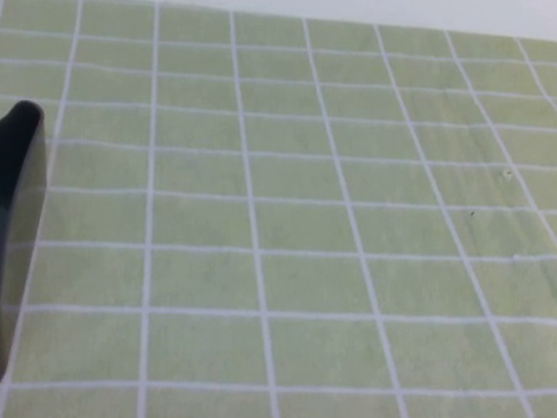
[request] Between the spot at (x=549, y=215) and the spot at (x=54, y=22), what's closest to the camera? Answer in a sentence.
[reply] In the comparison between the spot at (x=549, y=215) and the spot at (x=54, y=22), the closer to the camera is the spot at (x=549, y=215).
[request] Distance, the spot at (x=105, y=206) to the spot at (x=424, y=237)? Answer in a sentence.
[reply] The actual distance between the spot at (x=105, y=206) and the spot at (x=424, y=237) is close to 172 millimetres.
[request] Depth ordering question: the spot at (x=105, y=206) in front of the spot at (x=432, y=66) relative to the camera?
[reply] yes
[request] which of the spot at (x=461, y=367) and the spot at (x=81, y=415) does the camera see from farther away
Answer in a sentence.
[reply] Comparing the spot at (x=461, y=367) with the spot at (x=81, y=415), the object at greater depth is the spot at (x=461, y=367).
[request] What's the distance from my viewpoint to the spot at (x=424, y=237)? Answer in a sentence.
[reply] From where the picture was taken, the spot at (x=424, y=237) is about 456 millimetres away.
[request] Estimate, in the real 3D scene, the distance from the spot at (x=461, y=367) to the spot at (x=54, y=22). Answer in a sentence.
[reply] The spot at (x=461, y=367) and the spot at (x=54, y=22) sit about 367 millimetres from each other.
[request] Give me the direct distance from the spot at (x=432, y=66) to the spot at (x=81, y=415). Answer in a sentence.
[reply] Measured in 3D, the distance from the spot at (x=432, y=66) to the spot at (x=81, y=415) is 397 millimetres.
